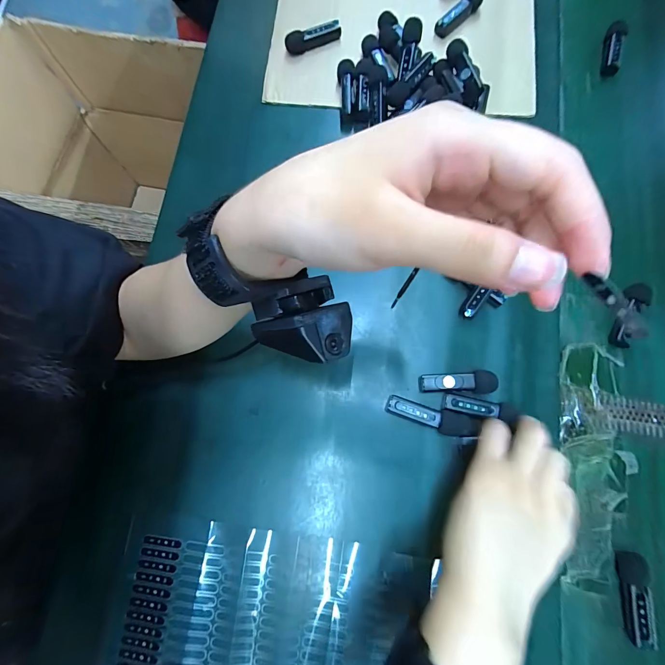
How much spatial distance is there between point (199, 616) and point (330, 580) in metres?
0.107

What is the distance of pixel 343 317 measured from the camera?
17.5 cm

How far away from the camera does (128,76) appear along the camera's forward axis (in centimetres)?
59.1

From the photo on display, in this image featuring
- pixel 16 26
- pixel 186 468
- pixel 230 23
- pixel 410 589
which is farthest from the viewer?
pixel 16 26

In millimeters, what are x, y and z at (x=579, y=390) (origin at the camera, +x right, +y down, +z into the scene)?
(227, 53, 315)

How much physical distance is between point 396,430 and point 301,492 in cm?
9.9

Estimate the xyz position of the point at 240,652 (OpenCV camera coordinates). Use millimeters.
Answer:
(-72, 249, 267)

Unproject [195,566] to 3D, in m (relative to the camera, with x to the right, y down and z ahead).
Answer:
(-0.113, 0.193, 0.282)

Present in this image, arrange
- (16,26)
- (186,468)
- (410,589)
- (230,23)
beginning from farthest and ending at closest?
(16,26), (230,23), (186,468), (410,589)

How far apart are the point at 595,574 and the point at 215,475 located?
331 mm

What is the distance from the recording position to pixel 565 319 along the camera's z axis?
32.5 centimetres

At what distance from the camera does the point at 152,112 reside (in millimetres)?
657

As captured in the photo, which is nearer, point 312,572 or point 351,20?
point 312,572

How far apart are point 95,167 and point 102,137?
0.355 ft

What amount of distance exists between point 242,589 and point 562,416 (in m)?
0.309

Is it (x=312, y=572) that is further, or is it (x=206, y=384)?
(x=206, y=384)

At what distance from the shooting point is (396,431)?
0.304 meters

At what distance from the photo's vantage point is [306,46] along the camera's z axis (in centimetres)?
39.5

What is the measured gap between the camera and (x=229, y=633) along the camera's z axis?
270 millimetres

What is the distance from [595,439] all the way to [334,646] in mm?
278

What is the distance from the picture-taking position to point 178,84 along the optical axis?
1.934 ft

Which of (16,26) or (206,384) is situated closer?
(206,384)

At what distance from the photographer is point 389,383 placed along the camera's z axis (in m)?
0.313
